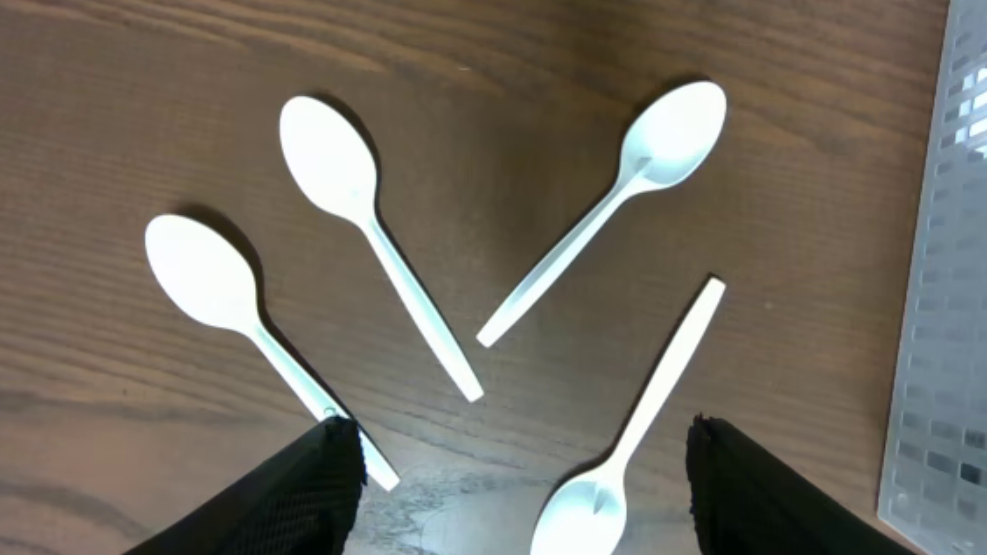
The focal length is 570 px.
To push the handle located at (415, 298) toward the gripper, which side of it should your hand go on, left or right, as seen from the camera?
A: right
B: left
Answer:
B
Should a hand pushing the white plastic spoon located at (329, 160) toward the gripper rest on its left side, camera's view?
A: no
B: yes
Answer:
B
